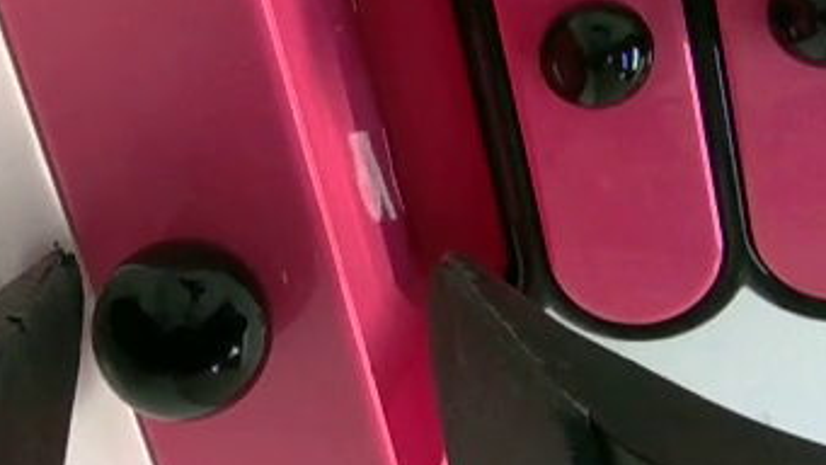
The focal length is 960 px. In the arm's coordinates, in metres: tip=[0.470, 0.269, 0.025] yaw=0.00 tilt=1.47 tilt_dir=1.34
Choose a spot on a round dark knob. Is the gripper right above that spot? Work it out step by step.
Round dark knob: pixel (182, 328)
Spot straight below the gripper: (198, 286)
Offset right in the image ≈ -0.001 m
Offset up in the image ≈ -0.007 m
Image right, in the arm's axes = (cos(yaw), sin(yaw)) = (cos(0.00), sin(0.00)) = (1.000, 0.000)
Image up, in the arm's axes = (-sin(yaw), cos(yaw)) = (0.000, 1.000)
Move = offset right × image right + offset up × image up = -0.001 × (1.000, 0.000) + (-0.007) × (0.000, 1.000) = (-0.001, -0.007) m
Goal = tip + move = (0.470, 0.269) + (-0.001, -0.007) = (0.469, 0.262) m
Distance to move = √((-0.001)² + (-0.007)²) = 0.007 m
Lined up (within 0.02 m)? 0.007 < 0.02, so yes
